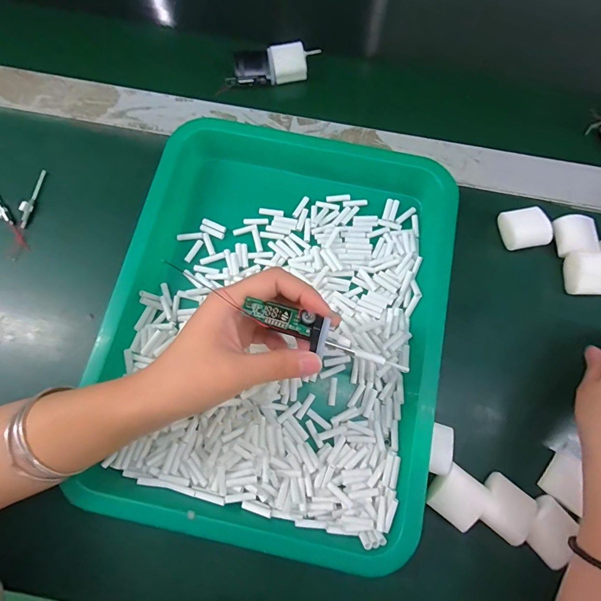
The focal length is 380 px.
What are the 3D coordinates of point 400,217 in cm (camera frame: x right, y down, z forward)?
(9.3, -7.7, 35.0)

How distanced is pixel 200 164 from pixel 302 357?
0.232 meters

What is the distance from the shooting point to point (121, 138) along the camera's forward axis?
398mm

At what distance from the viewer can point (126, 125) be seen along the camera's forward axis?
0.378m

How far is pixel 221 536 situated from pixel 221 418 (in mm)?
78

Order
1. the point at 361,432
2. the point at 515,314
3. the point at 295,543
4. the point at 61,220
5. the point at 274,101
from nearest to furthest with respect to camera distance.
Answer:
the point at 295,543
the point at 361,432
the point at 515,314
the point at 61,220
the point at 274,101

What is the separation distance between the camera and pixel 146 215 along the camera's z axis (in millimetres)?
316

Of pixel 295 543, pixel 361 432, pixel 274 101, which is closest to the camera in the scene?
pixel 295 543

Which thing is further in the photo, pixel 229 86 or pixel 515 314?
pixel 229 86

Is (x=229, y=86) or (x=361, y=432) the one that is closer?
(x=361, y=432)

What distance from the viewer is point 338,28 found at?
1082 millimetres

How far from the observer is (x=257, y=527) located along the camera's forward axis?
0.870 feet

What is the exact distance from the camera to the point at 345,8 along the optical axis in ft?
3.428

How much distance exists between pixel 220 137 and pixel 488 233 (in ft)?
0.868

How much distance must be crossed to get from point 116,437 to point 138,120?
309 mm

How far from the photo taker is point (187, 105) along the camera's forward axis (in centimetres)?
39.0

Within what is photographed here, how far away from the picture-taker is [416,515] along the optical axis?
260mm

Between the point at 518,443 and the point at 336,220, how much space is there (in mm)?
245

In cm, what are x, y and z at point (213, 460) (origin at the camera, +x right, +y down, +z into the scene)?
(-6.3, 11.7, 27.5)

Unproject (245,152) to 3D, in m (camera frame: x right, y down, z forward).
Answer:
(-0.054, -0.144, 0.366)

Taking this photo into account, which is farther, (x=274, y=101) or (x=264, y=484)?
(x=274, y=101)

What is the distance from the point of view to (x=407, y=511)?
0.262 metres

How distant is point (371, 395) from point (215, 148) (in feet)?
0.868
